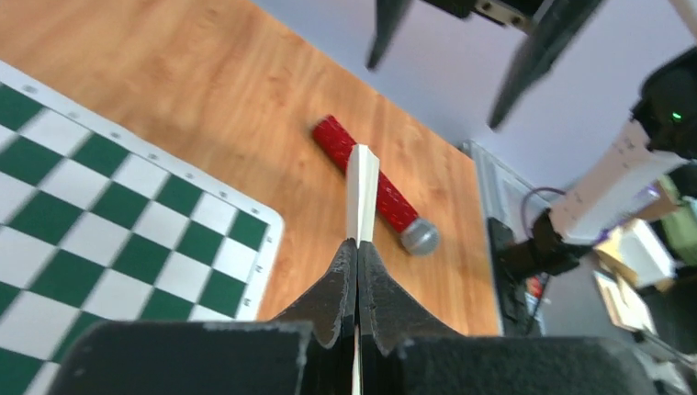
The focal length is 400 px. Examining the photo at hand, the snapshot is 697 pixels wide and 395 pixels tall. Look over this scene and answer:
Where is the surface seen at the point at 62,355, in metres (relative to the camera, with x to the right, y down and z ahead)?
(-0.196, 0.109, 0.275)

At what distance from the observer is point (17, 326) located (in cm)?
26.9

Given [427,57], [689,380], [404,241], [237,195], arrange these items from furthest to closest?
[689,380] > [427,57] > [404,241] > [237,195]

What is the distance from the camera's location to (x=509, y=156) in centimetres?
91.3

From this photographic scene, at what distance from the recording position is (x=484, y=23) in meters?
0.692

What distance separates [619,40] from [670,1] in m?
0.454

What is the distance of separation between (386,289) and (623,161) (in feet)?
1.619

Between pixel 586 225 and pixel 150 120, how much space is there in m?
0.564

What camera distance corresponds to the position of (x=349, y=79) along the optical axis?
2.273 feet

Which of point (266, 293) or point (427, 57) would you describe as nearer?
point (266, 293)

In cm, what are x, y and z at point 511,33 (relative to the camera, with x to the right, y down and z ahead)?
(29.2, -29.4, 70.1)

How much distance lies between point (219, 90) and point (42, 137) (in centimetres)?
19.9

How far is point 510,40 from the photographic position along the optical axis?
0.711 metres

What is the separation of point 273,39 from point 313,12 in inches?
5.29

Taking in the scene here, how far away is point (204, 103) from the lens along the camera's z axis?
1.528ft

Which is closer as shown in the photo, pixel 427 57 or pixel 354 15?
pixel 354 15

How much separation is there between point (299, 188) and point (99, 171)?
0.210 meters

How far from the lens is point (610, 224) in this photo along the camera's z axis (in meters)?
0.536

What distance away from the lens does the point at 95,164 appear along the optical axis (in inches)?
13.92

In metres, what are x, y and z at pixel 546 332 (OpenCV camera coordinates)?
(0.344, 0.235, 0.671)

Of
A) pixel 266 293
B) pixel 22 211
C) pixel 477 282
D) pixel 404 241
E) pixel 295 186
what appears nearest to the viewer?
pixel 22 211

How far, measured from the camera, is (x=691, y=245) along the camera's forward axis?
131.20 inches

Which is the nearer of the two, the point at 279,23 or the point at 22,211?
the point at 22,211
